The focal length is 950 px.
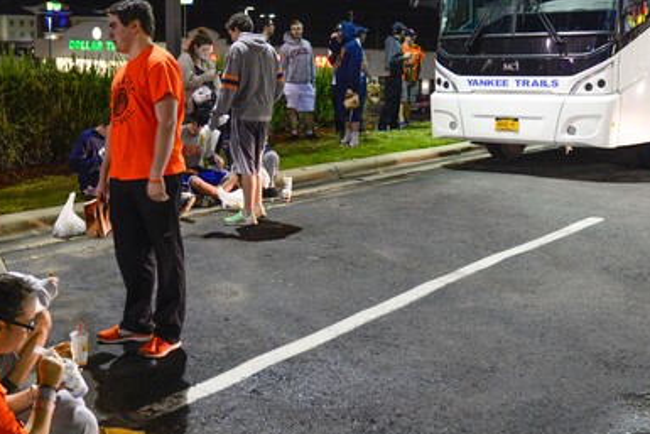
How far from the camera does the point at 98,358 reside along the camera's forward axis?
545 cm

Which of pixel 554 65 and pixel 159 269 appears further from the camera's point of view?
pixel 554 65

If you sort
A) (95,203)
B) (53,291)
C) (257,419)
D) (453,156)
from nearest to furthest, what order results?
1. (53,291)
2. (257,419)
3. (95,203)
4. (453,156)

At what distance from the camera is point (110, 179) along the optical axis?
213 inches

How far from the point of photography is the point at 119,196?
532 cm

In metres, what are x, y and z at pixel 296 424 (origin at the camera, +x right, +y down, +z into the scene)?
(-0.14, 1.00, 4.57)

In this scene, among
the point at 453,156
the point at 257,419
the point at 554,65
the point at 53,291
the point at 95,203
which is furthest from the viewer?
the point at 453,156

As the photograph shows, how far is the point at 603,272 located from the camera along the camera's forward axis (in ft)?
24.4

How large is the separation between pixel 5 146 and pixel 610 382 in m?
9.18

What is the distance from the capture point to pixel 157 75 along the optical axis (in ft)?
16.5

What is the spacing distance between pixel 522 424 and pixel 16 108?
954 centimetres

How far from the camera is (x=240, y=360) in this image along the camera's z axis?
546 centimetres

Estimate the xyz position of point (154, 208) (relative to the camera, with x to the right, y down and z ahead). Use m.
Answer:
(-0.95, -0.05, 5.24)

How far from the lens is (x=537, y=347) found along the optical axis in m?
5.72

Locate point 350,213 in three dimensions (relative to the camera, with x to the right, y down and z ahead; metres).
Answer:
(0.25, -0.03, 9.68)

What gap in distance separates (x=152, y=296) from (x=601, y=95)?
752 centimetres

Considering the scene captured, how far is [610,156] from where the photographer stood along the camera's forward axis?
14.5 m

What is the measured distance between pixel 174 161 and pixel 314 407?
1.55 m

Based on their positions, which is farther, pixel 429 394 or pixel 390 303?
pixel 390 303

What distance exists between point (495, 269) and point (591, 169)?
5.99m

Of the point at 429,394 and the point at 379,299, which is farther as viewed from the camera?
the point at 379,299

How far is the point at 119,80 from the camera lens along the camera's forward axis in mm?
5108

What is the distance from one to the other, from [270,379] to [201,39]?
16.5 ft
